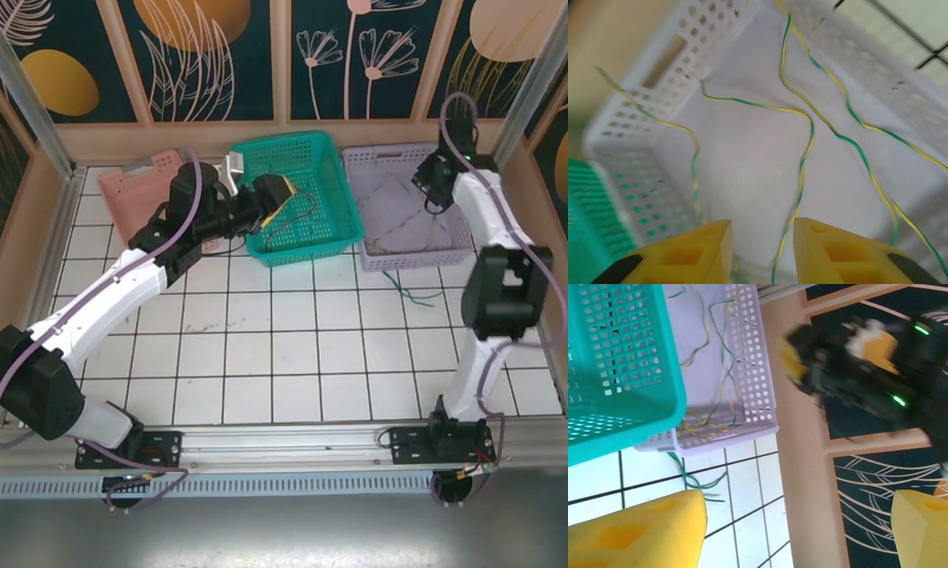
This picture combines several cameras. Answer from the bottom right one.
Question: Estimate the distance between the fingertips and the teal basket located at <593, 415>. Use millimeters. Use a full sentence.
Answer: Right now, the teal basket located at <593, 415> is 322 mm from the gripper tips.

